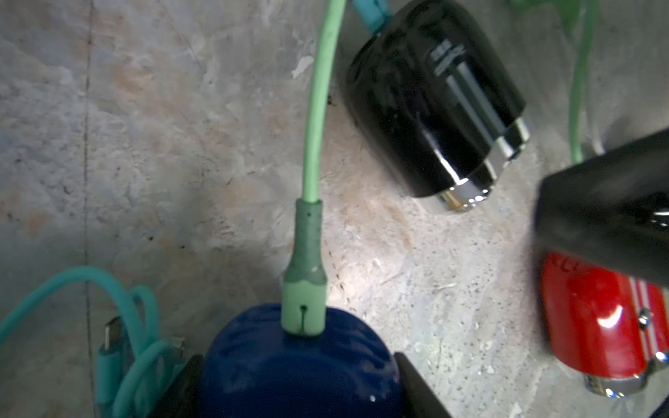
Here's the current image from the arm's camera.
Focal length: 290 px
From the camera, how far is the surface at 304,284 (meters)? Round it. 0.07 m
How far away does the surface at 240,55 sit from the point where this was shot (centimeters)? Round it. 10 cm
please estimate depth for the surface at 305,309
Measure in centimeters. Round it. 8 cm
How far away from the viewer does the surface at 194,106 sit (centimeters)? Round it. 10 cm
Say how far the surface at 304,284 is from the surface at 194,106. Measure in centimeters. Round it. 7 cm
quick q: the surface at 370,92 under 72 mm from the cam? no
